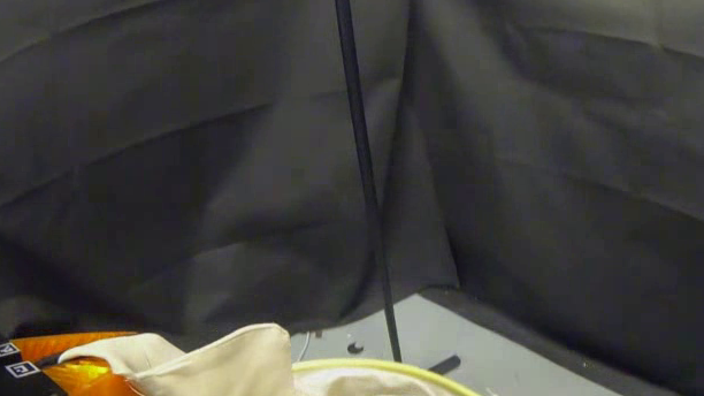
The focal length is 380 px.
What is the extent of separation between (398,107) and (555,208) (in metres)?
0.477

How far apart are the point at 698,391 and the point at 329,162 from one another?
1.115 meters

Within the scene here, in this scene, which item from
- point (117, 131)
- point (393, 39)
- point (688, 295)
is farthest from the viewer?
point (393, 39)

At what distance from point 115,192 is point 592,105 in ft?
3.325

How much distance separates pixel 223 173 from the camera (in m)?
0.799

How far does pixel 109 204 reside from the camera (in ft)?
2.323

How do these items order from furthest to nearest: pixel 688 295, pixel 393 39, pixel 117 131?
pixel 393 39 → pixel 117 131 → pixel 688 295

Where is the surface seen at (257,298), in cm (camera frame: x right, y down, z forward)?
(-24.7, 27.8, 88.0)

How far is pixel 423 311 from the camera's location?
91.3 centimetres

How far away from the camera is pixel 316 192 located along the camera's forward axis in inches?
34.82

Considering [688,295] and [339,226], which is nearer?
[688,295]

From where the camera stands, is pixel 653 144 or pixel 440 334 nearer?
pixel 653 144

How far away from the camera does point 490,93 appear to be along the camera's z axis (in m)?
0.761

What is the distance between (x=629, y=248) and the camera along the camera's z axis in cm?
58.8

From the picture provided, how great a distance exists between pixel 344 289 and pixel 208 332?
0.387m

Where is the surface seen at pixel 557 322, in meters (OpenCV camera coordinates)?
(0.506, 0.332, 0.753)

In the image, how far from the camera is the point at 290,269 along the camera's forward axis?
0.898 m

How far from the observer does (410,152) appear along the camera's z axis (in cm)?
93.6

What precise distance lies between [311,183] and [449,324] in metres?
0.523

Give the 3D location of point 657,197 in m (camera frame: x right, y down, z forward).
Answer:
(0.574, -0.040, 0.530)

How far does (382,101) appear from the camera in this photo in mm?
904

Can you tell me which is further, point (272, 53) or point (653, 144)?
point (272, 53)

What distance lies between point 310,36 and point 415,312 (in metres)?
0.827
